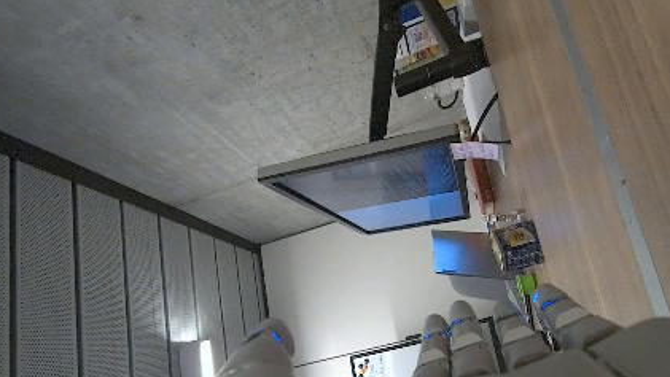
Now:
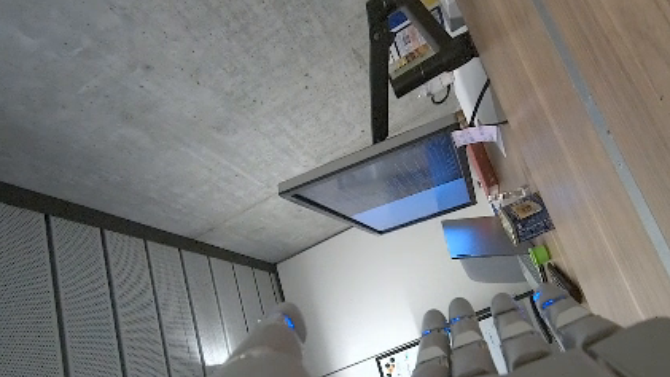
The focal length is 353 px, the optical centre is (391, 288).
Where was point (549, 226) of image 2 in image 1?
[540, 259]
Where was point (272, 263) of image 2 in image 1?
[256, 244]
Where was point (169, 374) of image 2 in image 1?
[130, 350]
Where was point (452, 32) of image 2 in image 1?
[466, 36]
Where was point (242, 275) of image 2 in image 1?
[223, 253]
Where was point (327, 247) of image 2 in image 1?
[314, 236]
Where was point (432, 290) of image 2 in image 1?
[416, 297]
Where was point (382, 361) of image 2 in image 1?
[356, 361]
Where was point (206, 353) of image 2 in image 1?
[173, 330]
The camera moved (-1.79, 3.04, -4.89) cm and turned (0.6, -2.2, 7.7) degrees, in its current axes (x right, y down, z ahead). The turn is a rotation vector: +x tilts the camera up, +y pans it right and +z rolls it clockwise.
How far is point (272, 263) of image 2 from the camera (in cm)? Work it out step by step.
Match in image 1: (256, 244)
Lens distortion: small
Corrected for the turn = (256, 244) rotated by (-0.6, 2.2, -7.7) degrees = (267, 266)
Shift in x = 267 - 272 = -5 px, too small to triangulate
Depth: about 278.5 cm
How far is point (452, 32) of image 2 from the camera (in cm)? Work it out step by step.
Match in image 1: (466, 36)
Lens distortion: small, but non-square pixels can throw off triangulation
Depth: about 76.0 cm
